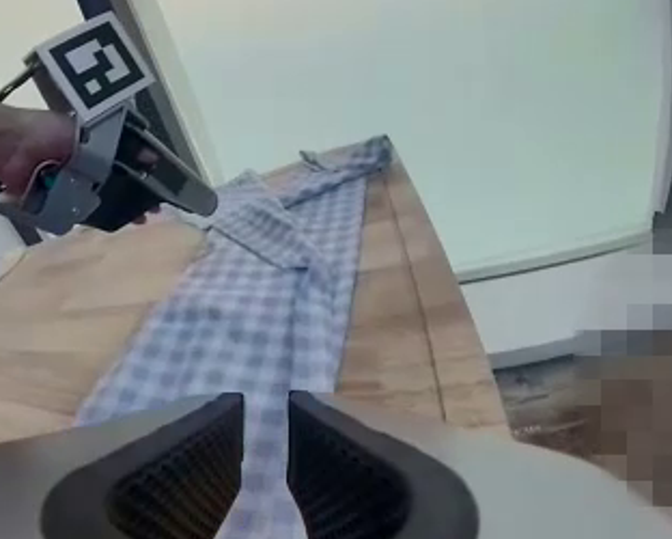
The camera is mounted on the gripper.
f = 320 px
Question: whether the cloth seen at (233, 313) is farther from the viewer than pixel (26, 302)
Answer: No.

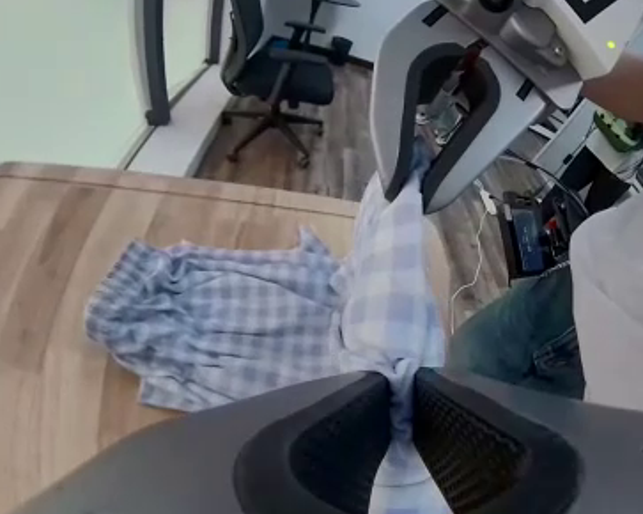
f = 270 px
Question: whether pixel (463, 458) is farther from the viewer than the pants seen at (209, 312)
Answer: No.

